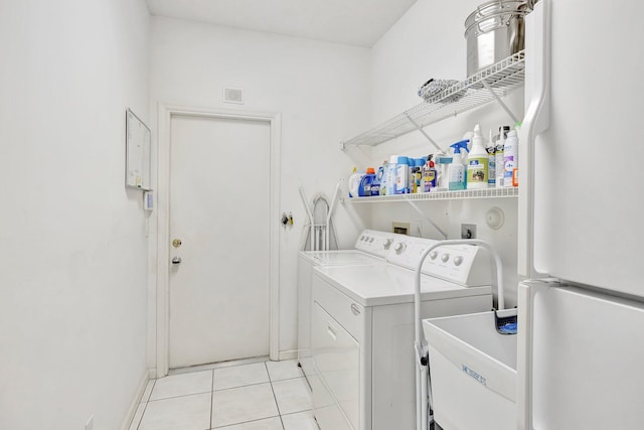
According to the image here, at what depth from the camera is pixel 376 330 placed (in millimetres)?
1275

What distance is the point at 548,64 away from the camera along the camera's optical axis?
62 cm

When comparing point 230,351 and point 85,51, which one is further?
point 230,351

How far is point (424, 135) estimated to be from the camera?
2.06 metres

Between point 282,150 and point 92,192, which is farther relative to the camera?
point 282,150

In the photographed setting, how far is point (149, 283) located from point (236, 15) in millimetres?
2087

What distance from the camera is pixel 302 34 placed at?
2.68 m

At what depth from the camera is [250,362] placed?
263 centimetres

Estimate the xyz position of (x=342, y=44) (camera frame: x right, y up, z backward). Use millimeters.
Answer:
(179, 1474, -2818)

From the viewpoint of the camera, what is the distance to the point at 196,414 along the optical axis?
1.97 metres

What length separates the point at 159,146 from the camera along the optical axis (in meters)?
2.42

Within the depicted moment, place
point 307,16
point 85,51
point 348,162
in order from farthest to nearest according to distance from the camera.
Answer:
1. point 348,162
2. point 307,16
3. point 85,51

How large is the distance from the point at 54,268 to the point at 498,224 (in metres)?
1.83

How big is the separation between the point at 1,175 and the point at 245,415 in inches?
69.7

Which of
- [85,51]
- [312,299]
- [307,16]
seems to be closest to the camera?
[85,51]

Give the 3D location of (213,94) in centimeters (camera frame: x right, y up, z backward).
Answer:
(-84, 94, -254)

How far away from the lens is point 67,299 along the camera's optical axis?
117cm

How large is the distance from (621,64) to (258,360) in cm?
276

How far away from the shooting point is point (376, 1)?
88.4 inches

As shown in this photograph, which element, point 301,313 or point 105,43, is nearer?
point 105,43

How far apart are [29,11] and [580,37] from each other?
1380 mm

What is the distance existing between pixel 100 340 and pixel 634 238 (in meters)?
1.84

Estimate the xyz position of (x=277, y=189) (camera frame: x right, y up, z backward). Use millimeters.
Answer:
(-366, 206, -2658)
